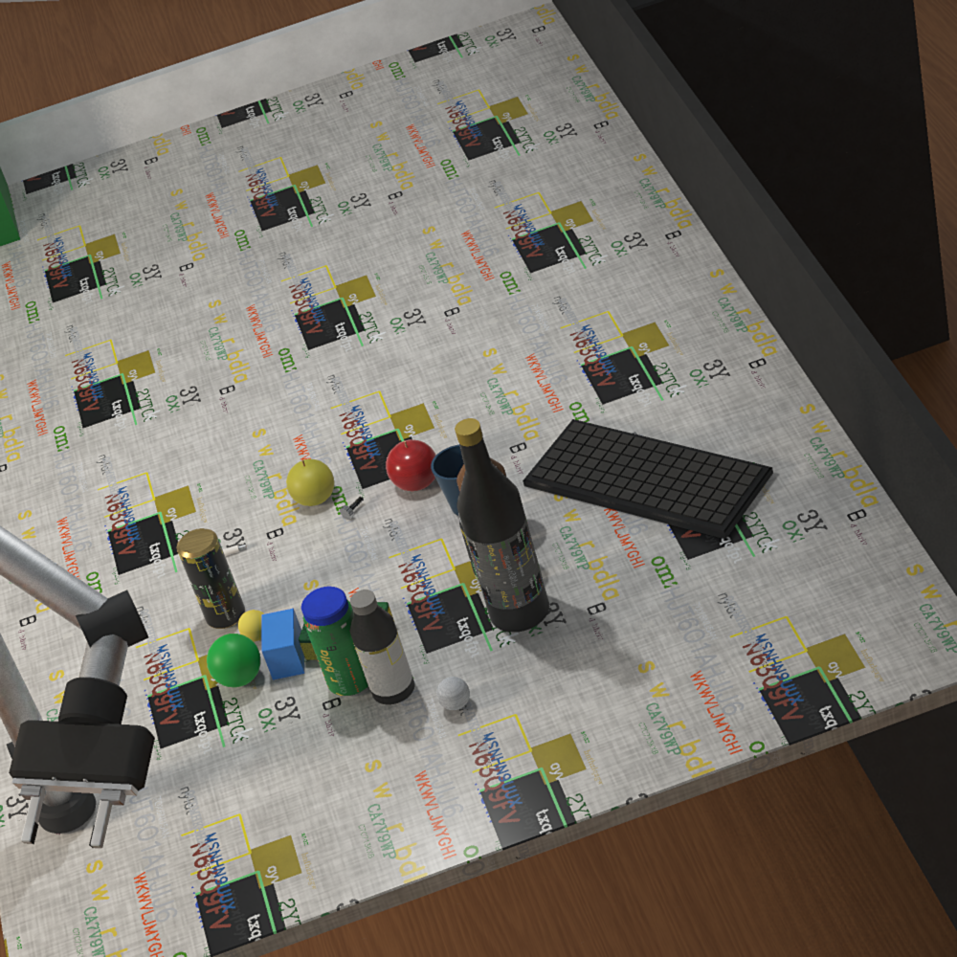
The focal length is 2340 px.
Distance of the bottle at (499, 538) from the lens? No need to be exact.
277 cm
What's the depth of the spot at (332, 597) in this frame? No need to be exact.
279 cm
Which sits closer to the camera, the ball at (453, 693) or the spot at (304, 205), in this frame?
the ball at (453, 693)
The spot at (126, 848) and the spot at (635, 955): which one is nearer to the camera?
the spot at (126, 848)
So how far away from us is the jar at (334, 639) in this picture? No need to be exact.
278 cm
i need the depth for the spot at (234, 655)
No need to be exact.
286 cm
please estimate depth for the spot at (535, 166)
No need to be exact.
364 cm
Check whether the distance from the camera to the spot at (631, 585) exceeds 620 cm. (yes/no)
no
